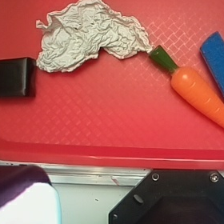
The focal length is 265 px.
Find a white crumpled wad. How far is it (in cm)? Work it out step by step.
Location: (86, 35)
Edge pixels: (41, 43), (137, 21)
Size in the image = √((137 - 41)² + (43 - 21)²) = 98 px
True size ≈ 11.2 cm
Distance from the camera = focal length × true size / size in the image = 265 × 11.2 / 98 = 30.3 cm
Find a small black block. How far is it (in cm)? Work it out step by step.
Location: (10, 78)
Edge pixels: (9, 59), (11, 98)
Size in the image = √((11 - 9)² + (98 - 59)²) = 39 px
True size ≈ 4.3 cm
Distance from the camera = focal length × true size / size in the image = 265 × 4.3 / 39 = 29.2 cm
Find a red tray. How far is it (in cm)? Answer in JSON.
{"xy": [142, 140], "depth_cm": 29.1}
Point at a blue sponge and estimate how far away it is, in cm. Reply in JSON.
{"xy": [223, 66], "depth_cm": 28.4}
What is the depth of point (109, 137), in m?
0.292
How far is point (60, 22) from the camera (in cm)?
29.4
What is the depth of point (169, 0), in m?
0.307
